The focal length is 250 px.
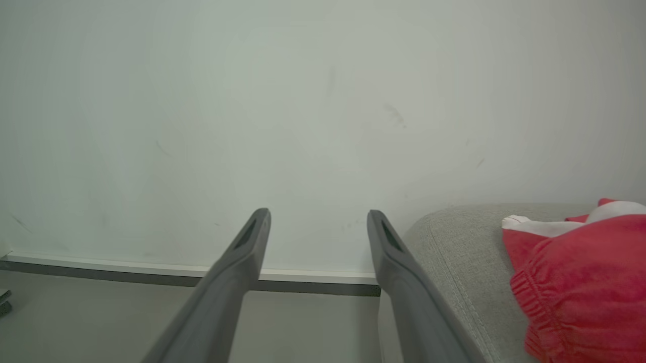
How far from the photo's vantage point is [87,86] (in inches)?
15.60

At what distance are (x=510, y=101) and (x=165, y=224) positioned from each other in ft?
2.268

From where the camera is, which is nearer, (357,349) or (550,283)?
(550,283)

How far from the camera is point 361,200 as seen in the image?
475 millimetres

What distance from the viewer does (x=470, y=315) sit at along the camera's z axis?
0.668ft

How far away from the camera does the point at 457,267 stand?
0.802 feet

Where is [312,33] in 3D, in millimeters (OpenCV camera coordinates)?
(-13, -215, 349)

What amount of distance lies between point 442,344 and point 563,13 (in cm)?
49.3

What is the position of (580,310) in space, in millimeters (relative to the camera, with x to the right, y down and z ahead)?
(133, 66, 117)

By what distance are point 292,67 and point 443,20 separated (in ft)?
0.737

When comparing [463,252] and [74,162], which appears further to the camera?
[74,162]

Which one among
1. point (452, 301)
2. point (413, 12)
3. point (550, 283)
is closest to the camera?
point (550, 283)

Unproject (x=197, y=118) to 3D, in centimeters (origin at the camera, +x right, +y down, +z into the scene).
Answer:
(-21.1, -10.8, 41.4)

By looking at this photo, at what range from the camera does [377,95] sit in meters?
0.385

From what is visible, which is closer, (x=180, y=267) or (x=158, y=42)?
(x=158, y=42)

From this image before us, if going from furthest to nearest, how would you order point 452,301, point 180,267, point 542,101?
point 180,267, point 542,101, point 452,301

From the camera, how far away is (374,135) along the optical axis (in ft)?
1.362

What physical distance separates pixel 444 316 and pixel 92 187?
662mm

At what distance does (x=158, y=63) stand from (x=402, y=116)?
397 millimetres

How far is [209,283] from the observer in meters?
0.071

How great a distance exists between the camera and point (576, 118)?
15.11 inches

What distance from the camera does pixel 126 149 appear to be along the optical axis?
0.447 metres

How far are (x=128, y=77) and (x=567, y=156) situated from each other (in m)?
0.760
